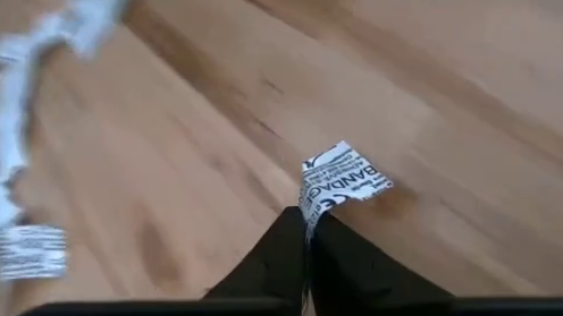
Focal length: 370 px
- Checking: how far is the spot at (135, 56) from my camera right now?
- Roughly 202 millimeters
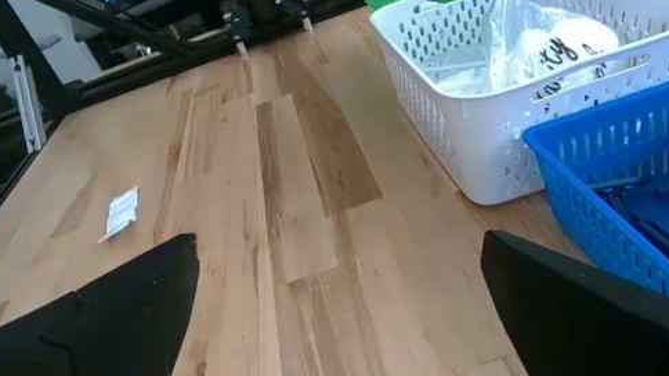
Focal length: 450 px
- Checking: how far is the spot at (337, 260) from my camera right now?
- Roughly 289 millimeters
